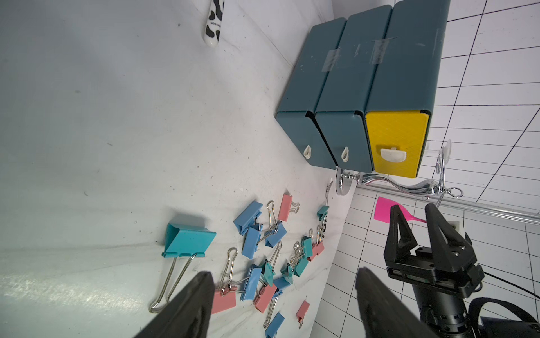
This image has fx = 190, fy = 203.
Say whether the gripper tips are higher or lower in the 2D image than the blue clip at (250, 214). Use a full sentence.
The gripper tips are lower in the 2D image.

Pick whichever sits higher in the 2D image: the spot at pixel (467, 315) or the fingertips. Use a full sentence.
In the 2D image, the fingertips appear higher than the spot at pixel (467, 315).

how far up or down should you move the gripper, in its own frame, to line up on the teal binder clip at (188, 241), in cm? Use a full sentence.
The gripper's vertical error to the teal binder clip at (188, 241), expressed in its own frame, is 7.7 centimetres down.

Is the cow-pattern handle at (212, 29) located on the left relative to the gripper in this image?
yes

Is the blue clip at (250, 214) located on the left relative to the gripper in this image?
yes

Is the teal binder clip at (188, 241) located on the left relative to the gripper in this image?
yes

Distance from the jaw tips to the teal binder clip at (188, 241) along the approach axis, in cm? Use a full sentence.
The approach-axis offset between the TCP and the teal binder clip at (188, 241) is 9.6 centimetres.

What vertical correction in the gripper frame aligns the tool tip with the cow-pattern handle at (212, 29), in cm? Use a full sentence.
For the arm to point straight at the cow-pattern handle at (212, 29), its up/down shift in the end effector's frame is 12.3 centimetres up.

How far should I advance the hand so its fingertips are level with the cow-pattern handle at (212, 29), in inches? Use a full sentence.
Projected onto the approach axis, the distance from the fingertips to the cow-pattern handle at (212, 29) comes to 7.5 inches.

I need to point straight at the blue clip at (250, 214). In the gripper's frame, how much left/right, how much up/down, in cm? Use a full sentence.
The sideways and vertical offset from the gripper's axis to the blue clip at (250, 214) is 4.6 centimetres left and 11.0 centimetres down.

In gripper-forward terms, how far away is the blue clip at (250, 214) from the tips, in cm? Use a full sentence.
Along the gripper's pointing direction, the blue clip at (250, 214) lies ahead of the fingertips by 18.1 centimetres.

